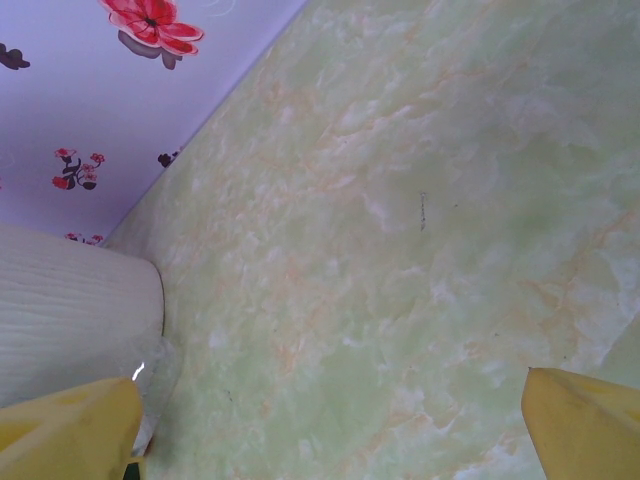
Weighing the spot at pixel (322, 211) against the spot at pixel (401, 390) for camera distance, the nearer is the spot at pixel (401, 390).
The spot at pixel (412, 271) lies at roughly 26.1 cm from the camera.
The range from the camera to the spot at pixel (607, 146) is 19.7 cm.
The vector from the spot at pixel (322, 211) to the spot at pixel (401, 390) has a length of 15.8 cm.
In this image, the depth of the spot at pixel (448, 95) is roughly 27.2 cm.
The photo places the spot at pixel (390, 183) at a depth of 29.0 cm.
Measured from the camera, the spot at pixel (251, 100) is 46.7 cm away.
